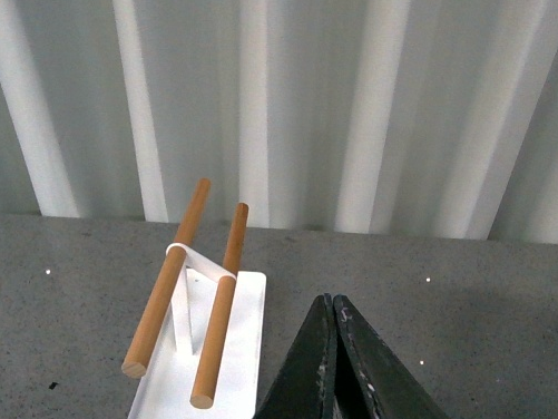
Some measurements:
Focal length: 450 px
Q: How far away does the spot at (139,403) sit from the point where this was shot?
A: I'd estimate 39.3 cm.
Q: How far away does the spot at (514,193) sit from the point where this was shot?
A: I'd estimate 66.6 cm.
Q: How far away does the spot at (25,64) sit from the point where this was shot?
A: I'd estimate 53.1 cm.
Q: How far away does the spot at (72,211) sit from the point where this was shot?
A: I'd estimate 65.6 cm.
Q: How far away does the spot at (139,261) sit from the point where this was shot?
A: I'd estimate 57.6 cm.
